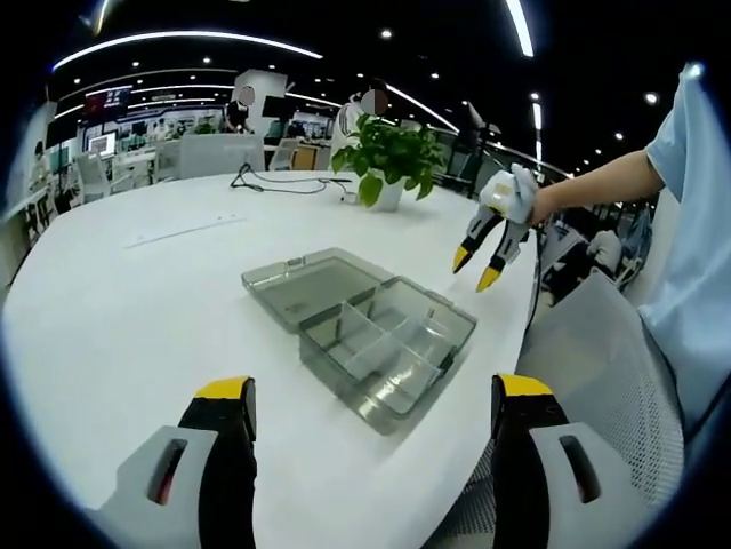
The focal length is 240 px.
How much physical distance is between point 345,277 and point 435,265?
22.8 cm

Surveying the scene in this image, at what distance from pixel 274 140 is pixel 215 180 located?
114.78 inches

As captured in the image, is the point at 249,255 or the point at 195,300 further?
the point at 249,255

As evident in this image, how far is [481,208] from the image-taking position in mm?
356

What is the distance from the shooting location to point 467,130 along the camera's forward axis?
1.807 metres

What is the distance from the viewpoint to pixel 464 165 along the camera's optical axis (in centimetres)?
190.5

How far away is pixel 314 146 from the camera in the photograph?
3.899m

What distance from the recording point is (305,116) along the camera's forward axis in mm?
4321

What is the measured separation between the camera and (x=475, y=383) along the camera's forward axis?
0.755 ft

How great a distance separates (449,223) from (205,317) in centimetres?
79.4

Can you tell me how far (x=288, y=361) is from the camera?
0.209m

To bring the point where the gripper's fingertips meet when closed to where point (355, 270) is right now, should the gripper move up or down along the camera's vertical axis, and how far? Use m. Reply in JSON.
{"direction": "up", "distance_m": 0.062}

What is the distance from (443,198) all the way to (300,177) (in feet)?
2.796

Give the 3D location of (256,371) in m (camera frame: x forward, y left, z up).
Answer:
(0.189, 0.105, -0.090)

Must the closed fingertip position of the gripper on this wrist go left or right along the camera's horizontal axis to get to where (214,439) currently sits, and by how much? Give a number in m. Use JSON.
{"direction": "left", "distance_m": 0.053}

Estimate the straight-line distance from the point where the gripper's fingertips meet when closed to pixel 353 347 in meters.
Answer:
0.133

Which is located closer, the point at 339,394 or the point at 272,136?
the point at 339,394

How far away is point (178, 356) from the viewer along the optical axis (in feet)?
0.551

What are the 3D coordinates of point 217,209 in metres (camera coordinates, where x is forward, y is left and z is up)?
(0.492, 0.380, 0.155)

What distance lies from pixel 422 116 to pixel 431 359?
545.5cm

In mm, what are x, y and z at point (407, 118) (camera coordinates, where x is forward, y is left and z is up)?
(4438, -774, 3354)

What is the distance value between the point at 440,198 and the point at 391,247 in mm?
957

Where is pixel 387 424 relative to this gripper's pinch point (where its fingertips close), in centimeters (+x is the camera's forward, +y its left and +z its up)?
(5.9, -1.0, -7.0)

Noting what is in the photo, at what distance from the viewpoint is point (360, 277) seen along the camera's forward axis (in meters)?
0.323

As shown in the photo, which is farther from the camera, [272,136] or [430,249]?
[272,136]

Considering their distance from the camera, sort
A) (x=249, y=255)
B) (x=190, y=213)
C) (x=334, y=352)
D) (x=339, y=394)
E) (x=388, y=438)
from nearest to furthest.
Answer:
(x=388, y=438), (x=339, y=394), (x=334, y=352), (x=249, y=255), (x=190, y=213)

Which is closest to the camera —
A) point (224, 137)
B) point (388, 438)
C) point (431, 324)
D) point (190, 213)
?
point (388, 438)
